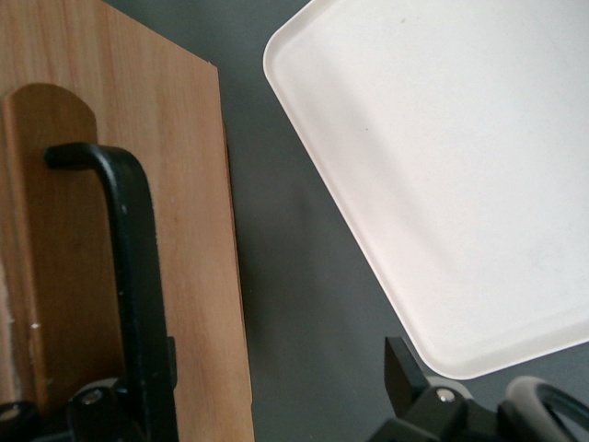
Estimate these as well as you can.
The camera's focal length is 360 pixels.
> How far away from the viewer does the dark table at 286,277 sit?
15.4 inches
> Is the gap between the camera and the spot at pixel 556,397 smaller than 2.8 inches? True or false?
False
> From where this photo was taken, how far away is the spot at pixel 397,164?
13.2 inches
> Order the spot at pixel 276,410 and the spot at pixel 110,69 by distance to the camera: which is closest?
The spot at pixel 110,69
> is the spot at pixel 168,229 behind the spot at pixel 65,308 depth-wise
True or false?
True
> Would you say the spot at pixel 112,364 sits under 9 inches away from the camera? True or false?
True
